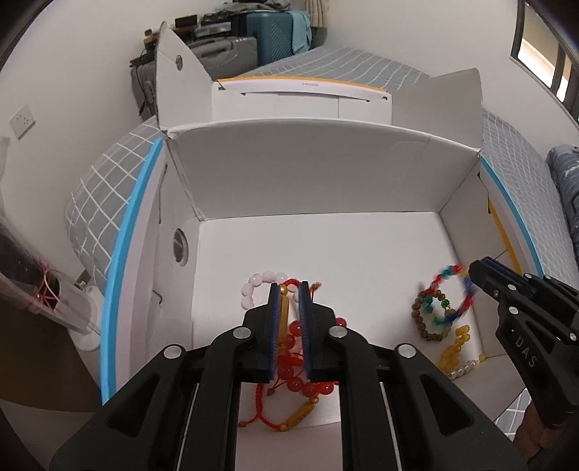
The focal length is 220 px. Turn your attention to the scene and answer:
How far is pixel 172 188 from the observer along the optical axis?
166 mm

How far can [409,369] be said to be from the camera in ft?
0.171

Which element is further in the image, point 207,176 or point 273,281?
point 273,281

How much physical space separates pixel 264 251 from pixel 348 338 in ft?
0.542

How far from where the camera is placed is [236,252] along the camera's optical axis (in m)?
0.225

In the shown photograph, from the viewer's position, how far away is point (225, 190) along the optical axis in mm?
208

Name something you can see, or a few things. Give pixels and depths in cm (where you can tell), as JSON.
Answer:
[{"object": "open white box", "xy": [318, 174], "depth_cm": 20.4}, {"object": "yellow bead bracelet", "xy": [453, 347]}, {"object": "red bead bracelet", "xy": [309, 390]}, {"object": "gold bar bead", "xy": [283, 319]}, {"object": "pink bead bracelet", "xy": [258, 280]}, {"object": "pearl strand", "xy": [463, 369]}]

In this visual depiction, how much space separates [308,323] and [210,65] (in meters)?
0.800

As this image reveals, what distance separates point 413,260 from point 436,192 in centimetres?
9.5

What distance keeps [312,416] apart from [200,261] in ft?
0.612

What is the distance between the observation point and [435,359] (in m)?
0.171

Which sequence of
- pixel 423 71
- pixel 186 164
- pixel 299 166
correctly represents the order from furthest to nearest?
pixel 423 71
pixel 299 166
pixel 186 164

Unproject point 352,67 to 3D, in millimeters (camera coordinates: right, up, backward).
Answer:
(266, 699, -690)

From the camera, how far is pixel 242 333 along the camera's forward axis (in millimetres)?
74

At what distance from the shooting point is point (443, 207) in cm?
26.2

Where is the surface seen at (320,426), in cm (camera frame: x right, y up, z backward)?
(2.8, -16.5, -14.2)

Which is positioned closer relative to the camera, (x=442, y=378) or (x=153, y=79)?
(x=442, y=378)

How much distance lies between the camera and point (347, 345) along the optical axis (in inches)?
2.66
